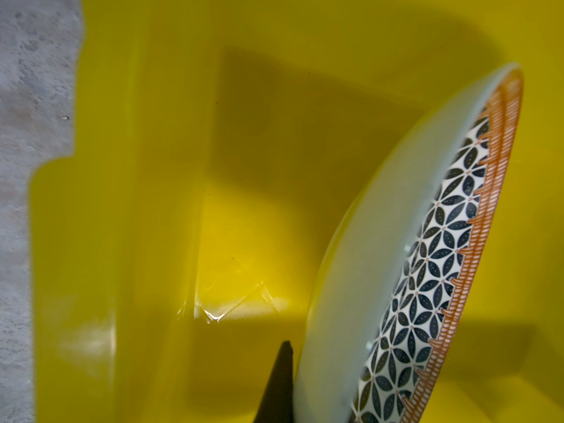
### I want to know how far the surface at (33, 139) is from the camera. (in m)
0.133

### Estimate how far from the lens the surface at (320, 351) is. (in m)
0.062

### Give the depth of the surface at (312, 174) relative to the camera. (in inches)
5.9

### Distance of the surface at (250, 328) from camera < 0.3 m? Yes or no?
Yes.

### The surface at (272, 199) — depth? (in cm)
15.0

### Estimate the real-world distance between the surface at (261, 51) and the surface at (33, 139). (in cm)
12.5

